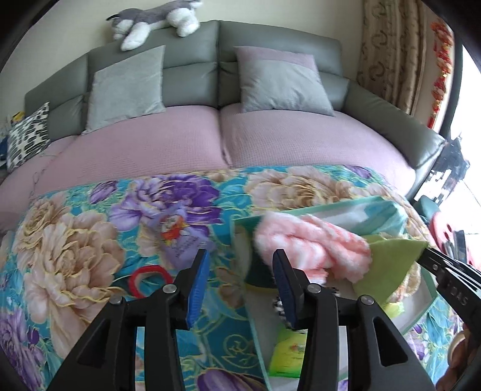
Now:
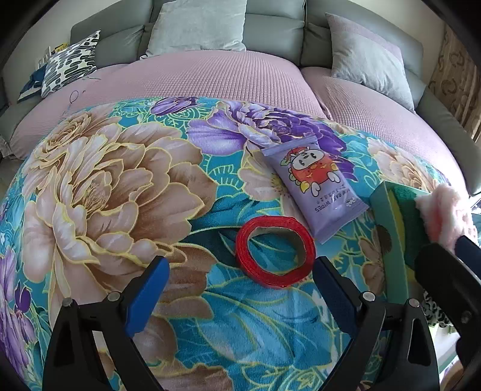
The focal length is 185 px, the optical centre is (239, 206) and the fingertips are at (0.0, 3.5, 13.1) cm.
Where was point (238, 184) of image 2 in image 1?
[136, 248]
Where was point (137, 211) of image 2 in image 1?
[89, 273]
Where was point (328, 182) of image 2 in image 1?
[181, 237]
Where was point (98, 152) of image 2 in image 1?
[62, 236]
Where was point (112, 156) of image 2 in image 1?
[71, 239]
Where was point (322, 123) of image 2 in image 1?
[204, 179]
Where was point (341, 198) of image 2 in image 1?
[193, 245]
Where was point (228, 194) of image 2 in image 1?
[131, 255]
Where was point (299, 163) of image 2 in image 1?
[165, 228]
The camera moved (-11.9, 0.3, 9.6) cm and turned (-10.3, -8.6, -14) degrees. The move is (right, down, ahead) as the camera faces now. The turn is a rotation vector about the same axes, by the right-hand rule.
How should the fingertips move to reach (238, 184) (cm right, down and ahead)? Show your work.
Same point in image 1: (136, 248)
Lens distortion: too large to triangulate
Estimated depth ≈ 16.5 cm
Right of the camera = (x - centre x) * depth / focal length = (238 - 239) * 16.5 / 185 = -0.1 cm
Down from the camera = (y - centre y) * depth / focal length = (184 - 206) * 16.5 / 185 = -2.0 cm
From the fingertips = (right, down, depth) - fingertips = (-0.1, -2.0, 16.5) - (0.0, 3.5, 13.1) = (-0.1, -5.5, 3.4) cm
Between the fingers? no
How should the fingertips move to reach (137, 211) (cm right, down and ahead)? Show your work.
Same point in image 1: (89, 273)
Lens distortion: too large to triangulate
Estimated depth ≈ 14.1 cm
Right of the camera ≈ -8.7 cm
Down from the camera ≈ 0.4 cm
From the fingertips = (right, down, depth) - fingertips = (-8.7, 0.4, 14.1) - (0.0, 3.5, 13.1) = (-8.7, -3.1, 1.0) cm
Between the fingers? no
